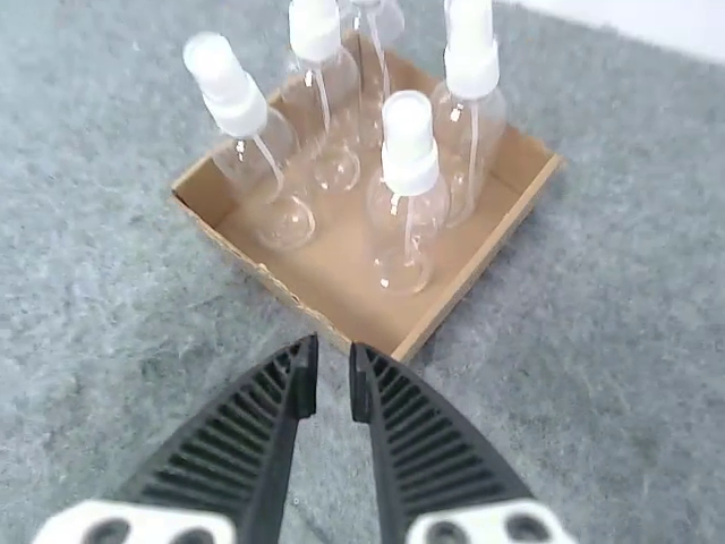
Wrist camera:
How do the box at pixel 340,263 and the bottles at pixel 403,192 compare, which is closer to the camera? Answer: the bottles
Give me the direct distance from the box at pixel 340,263 to the bottles at pixel 403,192. Give it in centimetres. Answer: 10.8 centimeters
Along the viewing direction, how far away is the surface at 218,501 in centimetres? Answer: 8.3 centimeters
What's the distance to the surface at 559,372 from the camera position in centimetres? Answer: 29.5 centimeters
What's farther from the viewpoint: the surface at 48,71 or the surface at 551,438? Answer: the surface at 48,71
Report the depth value at the surface at 492,183. Give it in centimetres. Answer: 35.0 centimeters
Q: distance between the surface at 218,501 and the surface at 492,183 in centimetres? Answer: 30.4 centimeters
Distance of the surface at 475,43 from the lens in centimetres? Answer: 22.9 centimeters
